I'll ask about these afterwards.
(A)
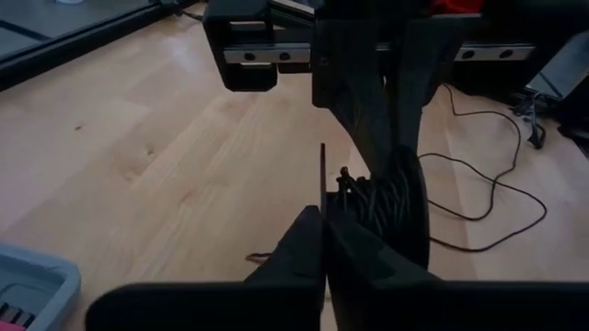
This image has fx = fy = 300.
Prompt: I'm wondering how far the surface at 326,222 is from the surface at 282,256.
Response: 0.025 m

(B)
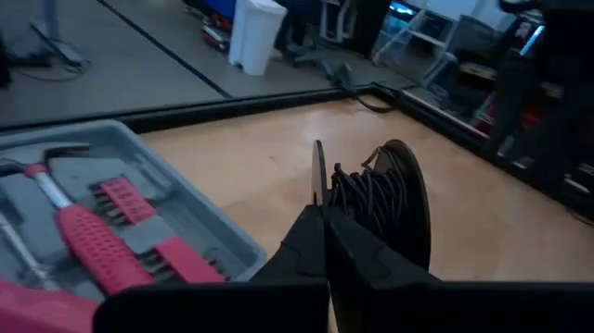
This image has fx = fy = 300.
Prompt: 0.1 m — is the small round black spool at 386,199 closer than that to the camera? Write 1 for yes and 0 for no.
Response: 0

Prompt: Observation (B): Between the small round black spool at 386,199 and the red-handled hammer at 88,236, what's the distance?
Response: 0.174 m

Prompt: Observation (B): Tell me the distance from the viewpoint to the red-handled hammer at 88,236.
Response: 0.180 m

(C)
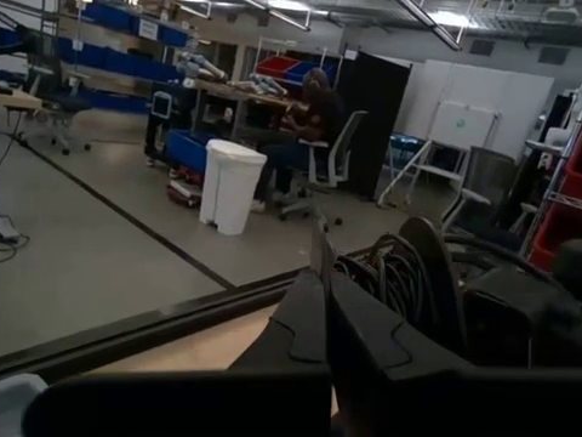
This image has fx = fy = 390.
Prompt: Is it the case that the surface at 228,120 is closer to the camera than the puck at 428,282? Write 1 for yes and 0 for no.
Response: 0

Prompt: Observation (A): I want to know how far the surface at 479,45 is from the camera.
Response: 0.160 m

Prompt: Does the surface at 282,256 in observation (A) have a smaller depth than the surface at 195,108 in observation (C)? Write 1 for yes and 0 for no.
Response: 1

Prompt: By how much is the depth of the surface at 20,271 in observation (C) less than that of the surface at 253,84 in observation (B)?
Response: 0.823 m

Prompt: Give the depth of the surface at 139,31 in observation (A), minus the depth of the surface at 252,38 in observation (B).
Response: -2.243 m

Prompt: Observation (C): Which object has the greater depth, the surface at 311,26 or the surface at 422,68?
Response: the surface at 311,26

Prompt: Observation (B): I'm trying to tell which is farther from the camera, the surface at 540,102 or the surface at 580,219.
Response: the surface at 580,219

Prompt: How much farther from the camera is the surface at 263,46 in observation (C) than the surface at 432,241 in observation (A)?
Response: 5.280 m

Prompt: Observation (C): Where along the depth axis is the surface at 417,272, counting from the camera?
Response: 0.129 m

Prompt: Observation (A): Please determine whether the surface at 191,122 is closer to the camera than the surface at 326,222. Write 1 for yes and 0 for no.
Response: 0

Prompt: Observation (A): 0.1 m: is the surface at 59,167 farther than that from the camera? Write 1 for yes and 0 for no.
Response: 1

